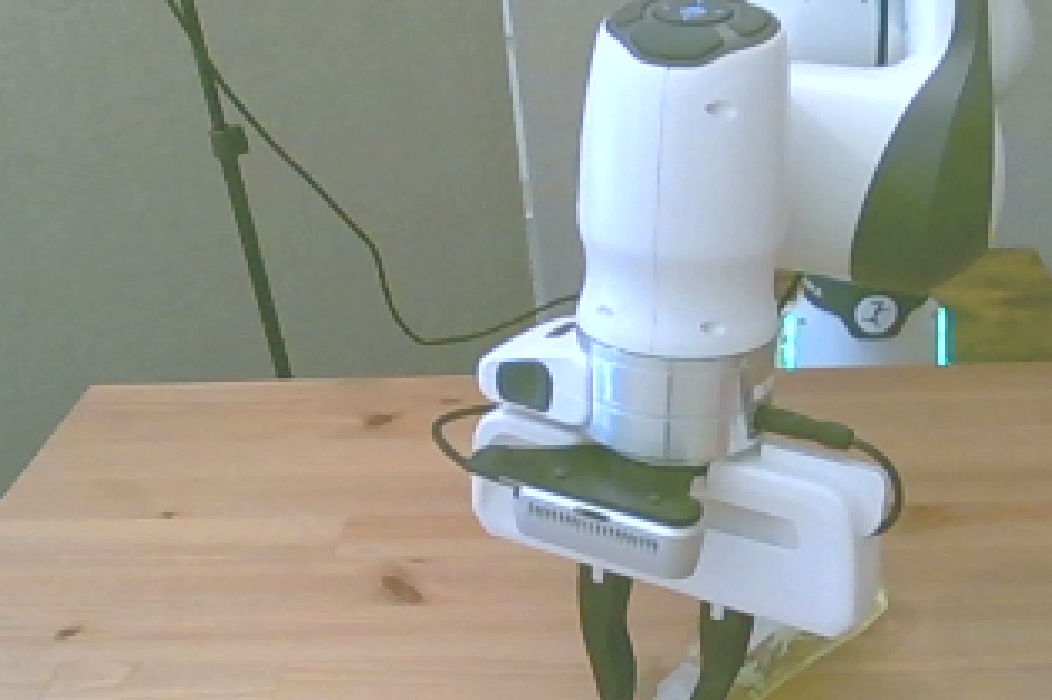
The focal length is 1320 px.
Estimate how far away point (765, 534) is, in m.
0.576
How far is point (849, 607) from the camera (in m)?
0.571
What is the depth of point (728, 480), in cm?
57.0
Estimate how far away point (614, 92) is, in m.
0.501
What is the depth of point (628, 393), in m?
0.546
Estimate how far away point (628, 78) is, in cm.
49.7
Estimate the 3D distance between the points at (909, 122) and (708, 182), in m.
0.113
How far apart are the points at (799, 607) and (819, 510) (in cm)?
5.0
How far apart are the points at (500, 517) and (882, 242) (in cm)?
22.4
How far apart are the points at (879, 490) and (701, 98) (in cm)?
17.8
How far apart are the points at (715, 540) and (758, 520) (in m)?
0.024
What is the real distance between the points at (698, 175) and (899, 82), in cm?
13.1
